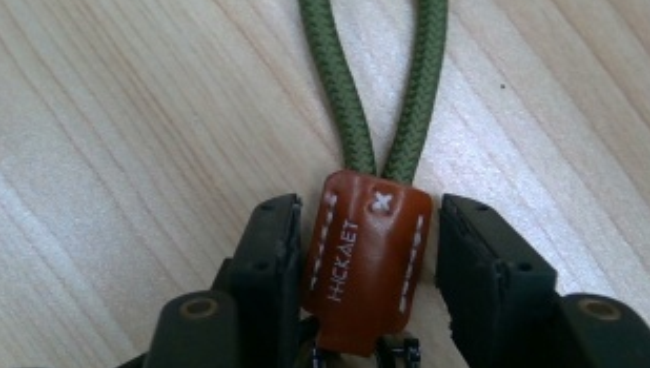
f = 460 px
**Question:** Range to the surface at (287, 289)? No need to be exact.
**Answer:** 7 cm.

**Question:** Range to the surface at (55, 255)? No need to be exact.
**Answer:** 11 cm.

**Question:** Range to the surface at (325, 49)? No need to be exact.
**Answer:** 10 cm.

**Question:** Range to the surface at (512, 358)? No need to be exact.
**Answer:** 7 cm.

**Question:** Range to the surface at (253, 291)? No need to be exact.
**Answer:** 7 cm.

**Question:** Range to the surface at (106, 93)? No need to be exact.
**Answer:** 11 cm.

